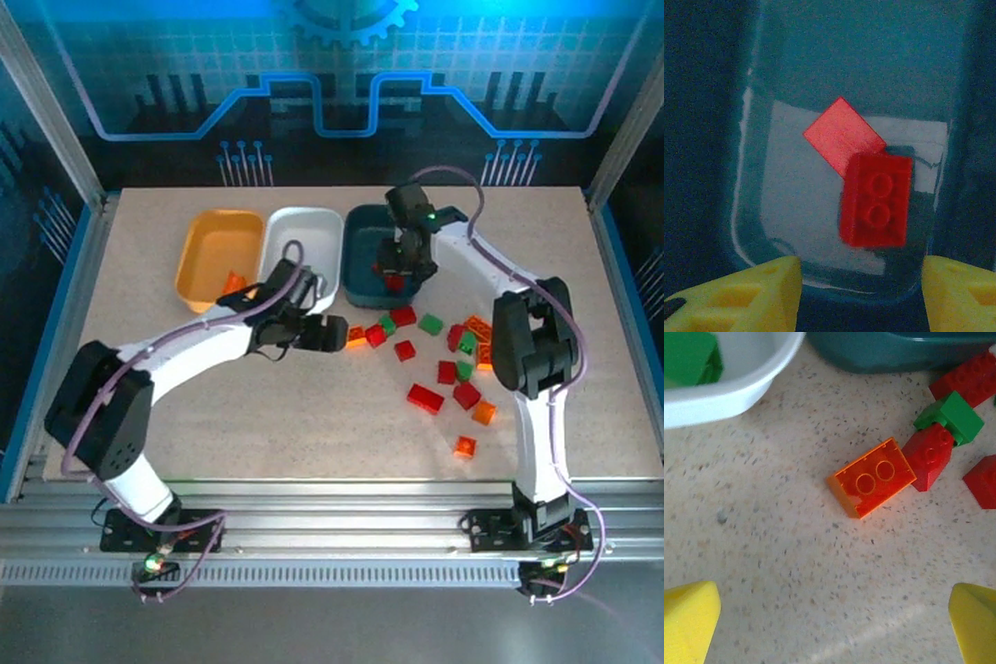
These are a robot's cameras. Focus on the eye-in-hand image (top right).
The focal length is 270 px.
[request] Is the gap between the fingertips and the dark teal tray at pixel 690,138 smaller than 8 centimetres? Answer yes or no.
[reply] no
